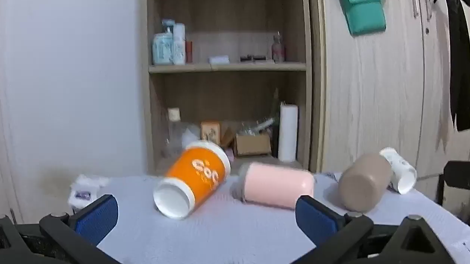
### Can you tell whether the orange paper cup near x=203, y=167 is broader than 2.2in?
Yes.

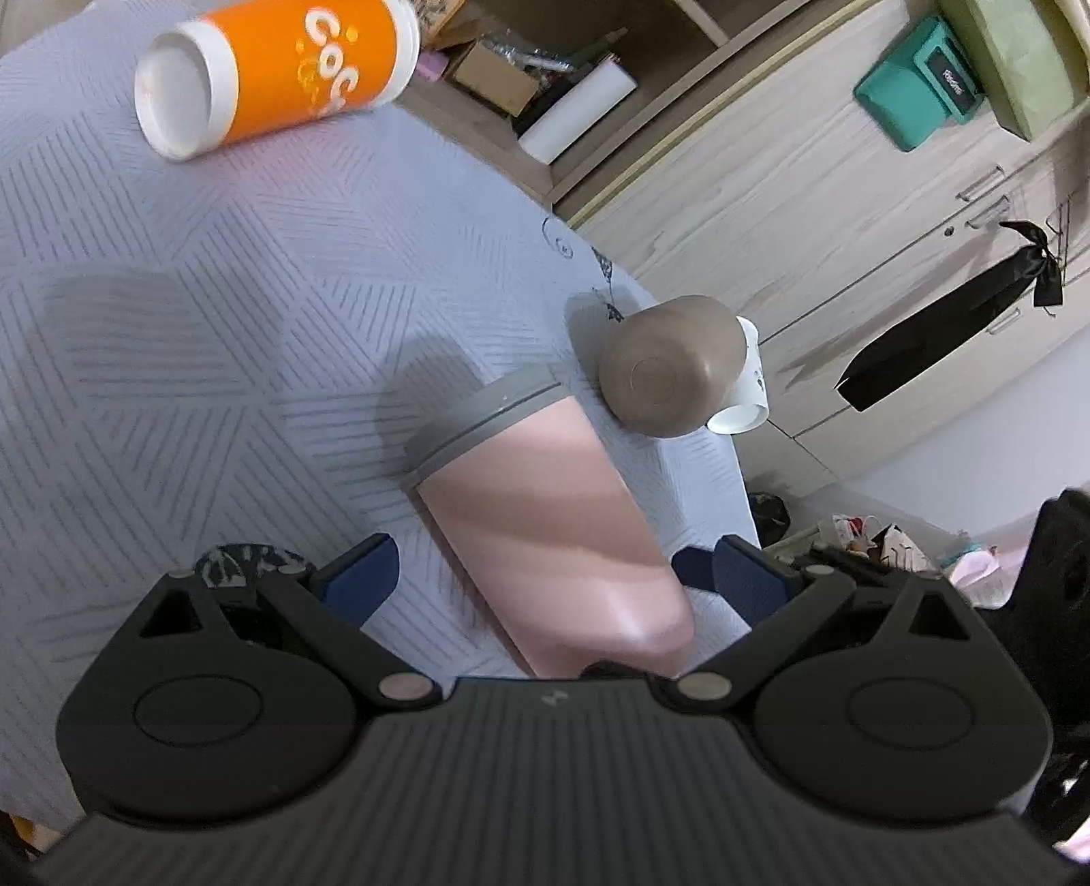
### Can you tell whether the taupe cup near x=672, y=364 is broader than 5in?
No.

